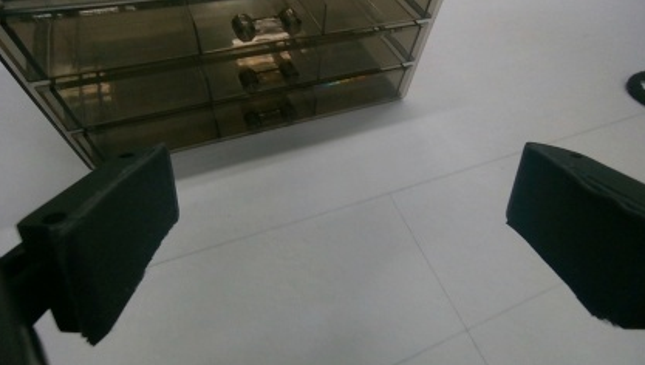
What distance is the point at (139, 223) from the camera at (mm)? 73 millimeters
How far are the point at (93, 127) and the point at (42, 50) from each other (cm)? 4.8 centimeters
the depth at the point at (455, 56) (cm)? 32.1 centimeters
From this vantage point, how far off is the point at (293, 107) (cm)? 23.6 centimeters
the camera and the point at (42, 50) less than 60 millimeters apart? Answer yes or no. No
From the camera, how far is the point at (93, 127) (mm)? 187 millimeters
